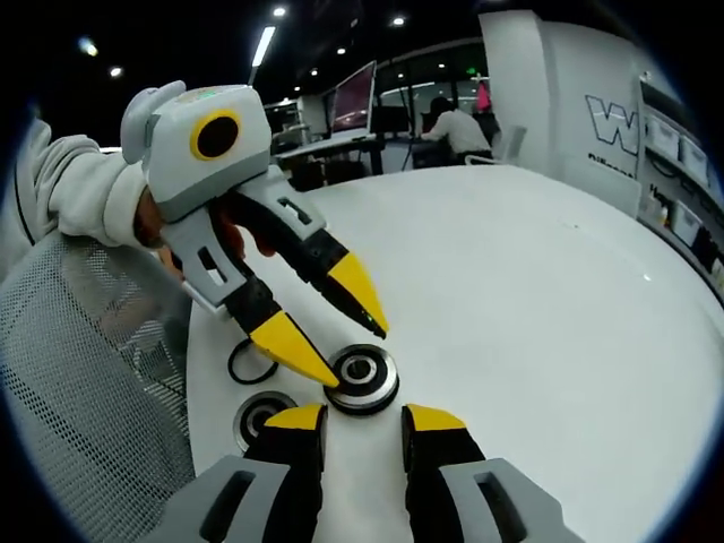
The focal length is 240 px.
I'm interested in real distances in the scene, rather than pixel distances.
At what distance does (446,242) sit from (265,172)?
217mm

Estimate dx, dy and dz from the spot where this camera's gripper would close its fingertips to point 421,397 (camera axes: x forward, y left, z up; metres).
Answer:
(0.003, -0.029, -0.004)

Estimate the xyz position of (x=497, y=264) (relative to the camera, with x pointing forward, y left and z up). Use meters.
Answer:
(0.230, -0.142, 0.025)

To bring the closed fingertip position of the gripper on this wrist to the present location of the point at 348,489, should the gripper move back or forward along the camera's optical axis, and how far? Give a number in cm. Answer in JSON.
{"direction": "back", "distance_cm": 3.7}

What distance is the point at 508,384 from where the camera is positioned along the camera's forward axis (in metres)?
0.125

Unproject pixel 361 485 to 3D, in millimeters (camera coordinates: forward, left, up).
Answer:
(89, 2, -99)

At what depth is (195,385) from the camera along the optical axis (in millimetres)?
139

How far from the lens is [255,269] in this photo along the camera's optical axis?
0.262m

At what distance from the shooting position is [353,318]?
0.456 ft

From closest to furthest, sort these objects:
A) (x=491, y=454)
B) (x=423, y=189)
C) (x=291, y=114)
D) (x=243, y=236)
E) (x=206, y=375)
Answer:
(x=491, y=454), (x=206, y=375), (x=243, y=236), (x=423, y=189), (x=291, y=114)

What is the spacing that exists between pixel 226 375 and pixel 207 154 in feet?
0.481

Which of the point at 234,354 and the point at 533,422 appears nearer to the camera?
the point at 533,422

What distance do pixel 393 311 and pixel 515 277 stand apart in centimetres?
13.4

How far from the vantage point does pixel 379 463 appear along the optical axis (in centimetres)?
9.9

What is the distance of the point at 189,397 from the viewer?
0.424ft

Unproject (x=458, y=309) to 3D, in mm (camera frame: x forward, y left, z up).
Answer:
(183, -76, -18)

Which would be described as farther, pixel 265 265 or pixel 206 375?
pixel 265 265

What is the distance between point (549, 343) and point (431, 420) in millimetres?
130

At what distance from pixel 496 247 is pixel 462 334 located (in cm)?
15.4

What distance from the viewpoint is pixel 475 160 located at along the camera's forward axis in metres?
1.578

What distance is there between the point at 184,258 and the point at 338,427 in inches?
4.86

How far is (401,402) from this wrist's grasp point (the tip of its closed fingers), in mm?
18

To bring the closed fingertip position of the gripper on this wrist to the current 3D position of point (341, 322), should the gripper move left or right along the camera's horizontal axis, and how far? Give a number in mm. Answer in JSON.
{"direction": "left", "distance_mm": 23}

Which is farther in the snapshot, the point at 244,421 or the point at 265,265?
the point at 265,265

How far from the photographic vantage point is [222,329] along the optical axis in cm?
18.6

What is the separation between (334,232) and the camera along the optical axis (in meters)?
0.317

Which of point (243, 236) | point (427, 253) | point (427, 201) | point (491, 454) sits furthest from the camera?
point (427, 201)
